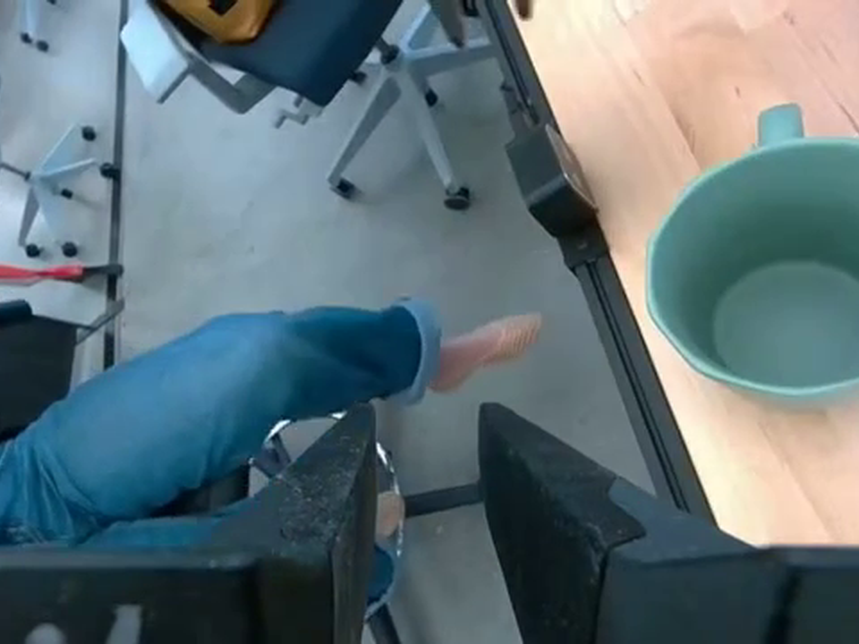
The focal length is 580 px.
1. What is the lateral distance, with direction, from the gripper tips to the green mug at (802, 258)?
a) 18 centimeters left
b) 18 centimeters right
b
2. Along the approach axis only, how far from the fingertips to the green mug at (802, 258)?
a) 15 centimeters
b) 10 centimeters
a
